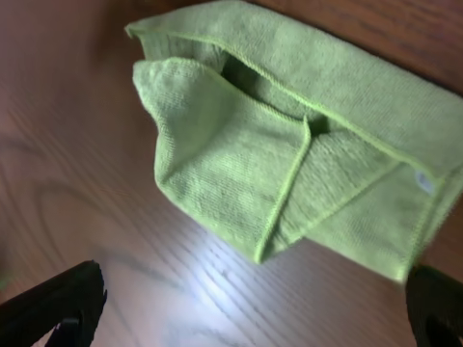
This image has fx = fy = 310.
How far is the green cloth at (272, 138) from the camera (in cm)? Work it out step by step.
True span ≈ 21.4 cm
Edges: (134, 72), (443, 220)
Apparent span = √((443 − 134)² + (220 − 72)²) = 343 px
Depth = focal length × true span / apparent span = 310 × 21.4 / 343 = 19.3 cm
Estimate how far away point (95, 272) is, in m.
0.093
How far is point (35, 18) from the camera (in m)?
0.346
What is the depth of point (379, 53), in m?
0.214
